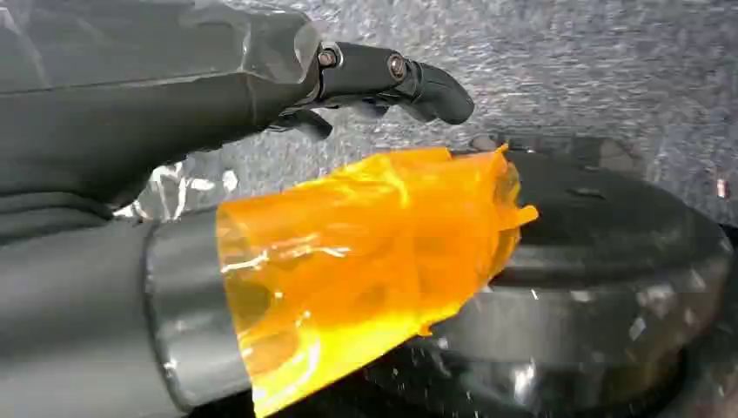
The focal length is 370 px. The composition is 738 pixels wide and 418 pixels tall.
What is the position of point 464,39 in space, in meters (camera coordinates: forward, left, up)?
(0.563, -0.135, 0.260)

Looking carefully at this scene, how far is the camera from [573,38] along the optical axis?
1.648 feet

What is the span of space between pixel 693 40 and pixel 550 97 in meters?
0.165

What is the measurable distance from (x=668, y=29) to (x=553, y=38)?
0.129m

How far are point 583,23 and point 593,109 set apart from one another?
114 mm

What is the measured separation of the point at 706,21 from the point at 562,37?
0.153 meters

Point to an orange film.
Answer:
[365, 261]

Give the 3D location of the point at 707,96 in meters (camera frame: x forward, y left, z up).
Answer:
(0.459, -0.414, 0.143)

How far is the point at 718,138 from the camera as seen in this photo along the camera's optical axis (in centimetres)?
46.5

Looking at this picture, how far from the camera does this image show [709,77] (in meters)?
0.453

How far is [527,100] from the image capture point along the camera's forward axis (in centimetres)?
54.7

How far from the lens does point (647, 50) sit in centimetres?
47.1

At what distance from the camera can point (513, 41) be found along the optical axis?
21.07 inches

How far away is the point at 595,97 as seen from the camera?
0.509m

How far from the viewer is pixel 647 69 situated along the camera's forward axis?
476 mm
